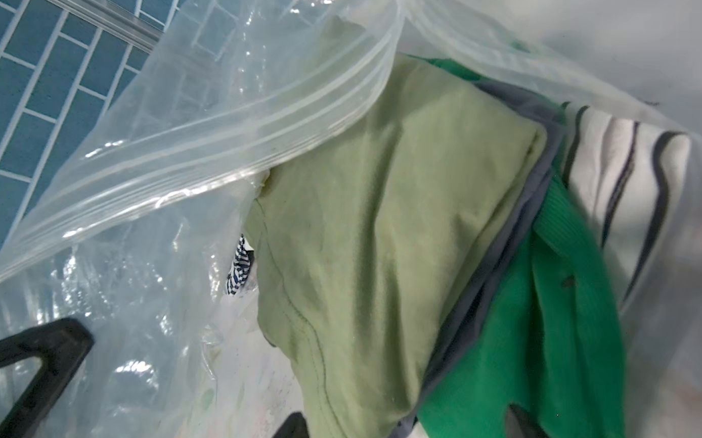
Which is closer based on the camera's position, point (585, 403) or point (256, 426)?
point (585, 403)

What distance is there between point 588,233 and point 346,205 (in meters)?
0.103

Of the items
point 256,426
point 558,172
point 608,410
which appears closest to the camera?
point 608,410

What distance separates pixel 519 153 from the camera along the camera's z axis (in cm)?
11.5

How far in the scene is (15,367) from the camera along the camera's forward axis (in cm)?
16.3

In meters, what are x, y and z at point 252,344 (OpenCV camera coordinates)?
(-0.108, 0.133, 0.405)

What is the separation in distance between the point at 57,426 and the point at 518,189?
0.217 m

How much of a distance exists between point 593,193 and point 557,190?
0.50 inches

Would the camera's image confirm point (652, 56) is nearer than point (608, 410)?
No

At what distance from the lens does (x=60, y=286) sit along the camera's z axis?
0.163 meters

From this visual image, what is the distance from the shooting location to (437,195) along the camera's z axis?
0.129m

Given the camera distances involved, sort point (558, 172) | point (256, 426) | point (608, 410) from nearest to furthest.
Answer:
point (608, 410) < point (558, 172) < point (256, 426)

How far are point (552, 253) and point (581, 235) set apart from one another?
0.041ft

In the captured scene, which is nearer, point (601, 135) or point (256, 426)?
point (601, 135)

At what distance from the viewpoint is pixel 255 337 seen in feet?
1.322

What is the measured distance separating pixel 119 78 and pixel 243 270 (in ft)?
1.369

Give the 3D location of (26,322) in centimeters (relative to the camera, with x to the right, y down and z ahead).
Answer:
(-13.4, 4.1, 16.5)

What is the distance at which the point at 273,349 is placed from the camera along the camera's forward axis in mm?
357

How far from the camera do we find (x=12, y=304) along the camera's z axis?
0.528 feet

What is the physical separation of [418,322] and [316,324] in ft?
0.191

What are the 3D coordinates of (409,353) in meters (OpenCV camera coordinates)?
(0.024, 0.051, 0.134)

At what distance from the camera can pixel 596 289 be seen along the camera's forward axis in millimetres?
109

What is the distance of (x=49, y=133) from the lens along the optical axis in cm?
60.0
